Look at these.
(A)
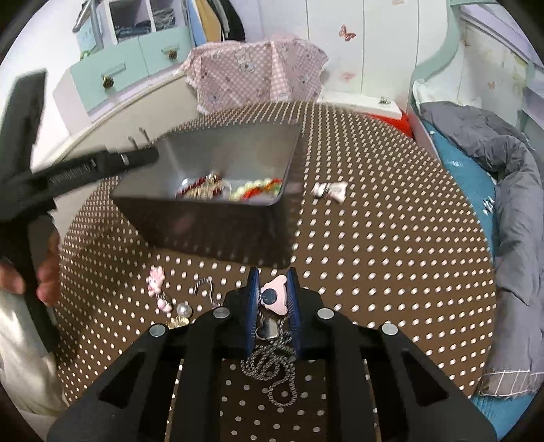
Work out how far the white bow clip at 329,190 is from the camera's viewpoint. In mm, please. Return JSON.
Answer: {"value_mm": 185}
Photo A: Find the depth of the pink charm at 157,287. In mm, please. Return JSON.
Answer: {"value_mm": 143}
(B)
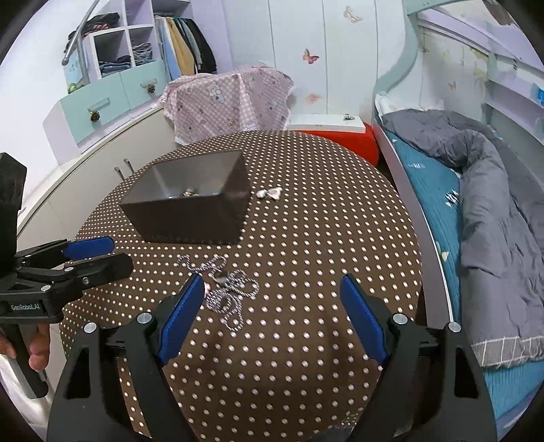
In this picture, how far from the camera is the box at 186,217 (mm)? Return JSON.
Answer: {"value_mm": 201}
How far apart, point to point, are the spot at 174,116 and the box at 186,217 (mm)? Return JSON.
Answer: {"value_mm": 1061}
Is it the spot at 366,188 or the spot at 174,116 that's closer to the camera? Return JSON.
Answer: {"value": "spot at 366,188"}
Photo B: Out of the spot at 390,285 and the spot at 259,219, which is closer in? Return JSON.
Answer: {"value": "spot at 390,285"}
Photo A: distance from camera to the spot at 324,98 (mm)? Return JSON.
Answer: {"value_mm": 1213}
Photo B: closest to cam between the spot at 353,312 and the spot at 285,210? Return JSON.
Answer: {"value": "spot at 353,312"}
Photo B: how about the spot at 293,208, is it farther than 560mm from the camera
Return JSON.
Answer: {"value": false}
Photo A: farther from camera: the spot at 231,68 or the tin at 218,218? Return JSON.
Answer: {"value": "spot at 231,68"}
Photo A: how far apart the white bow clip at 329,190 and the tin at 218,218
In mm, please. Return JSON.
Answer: {"value_mm": 111}
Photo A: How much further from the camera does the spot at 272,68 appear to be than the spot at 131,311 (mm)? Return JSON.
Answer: {"value_mm": 589}
